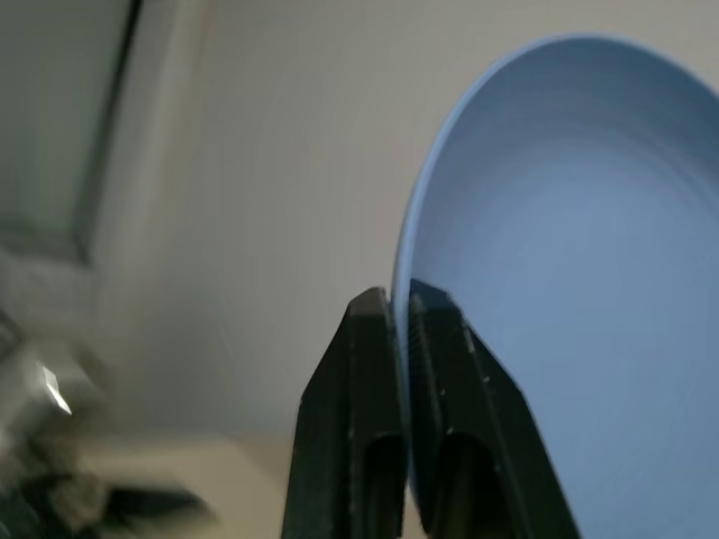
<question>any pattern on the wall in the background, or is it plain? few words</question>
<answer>plain, no pattern</answer>
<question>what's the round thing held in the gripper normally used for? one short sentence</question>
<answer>It's normally used for holding or serving food.</answer>
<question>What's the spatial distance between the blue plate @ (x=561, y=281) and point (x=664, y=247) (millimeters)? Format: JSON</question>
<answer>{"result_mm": 47}</answer>
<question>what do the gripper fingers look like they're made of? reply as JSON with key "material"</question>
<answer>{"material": "black plastic"}</answer>
